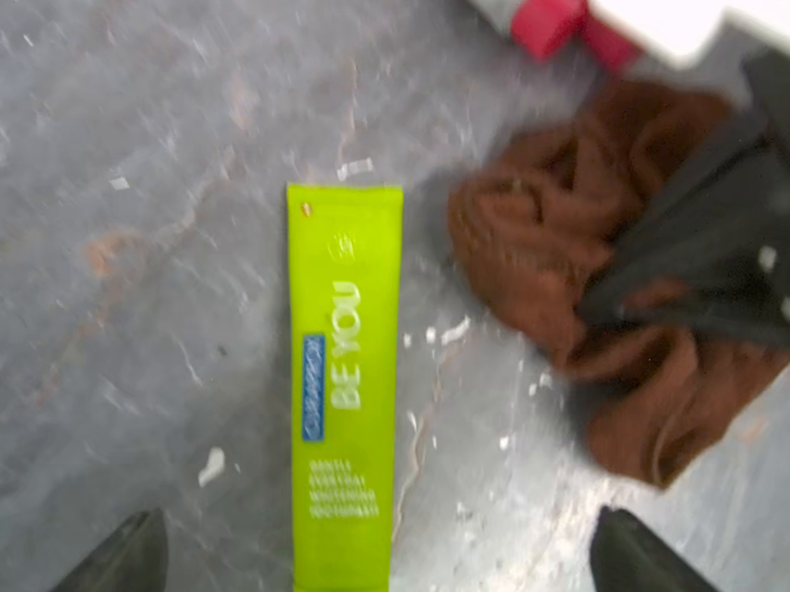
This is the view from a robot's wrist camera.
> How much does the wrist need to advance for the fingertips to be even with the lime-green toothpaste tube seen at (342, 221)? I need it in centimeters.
11.6 cm
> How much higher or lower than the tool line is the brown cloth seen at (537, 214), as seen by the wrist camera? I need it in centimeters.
0.9 cm up
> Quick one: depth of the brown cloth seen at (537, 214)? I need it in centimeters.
19.2 cm
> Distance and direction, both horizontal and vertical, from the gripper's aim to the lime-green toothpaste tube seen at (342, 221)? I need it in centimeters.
1.3 cm left / 0.5 cm up
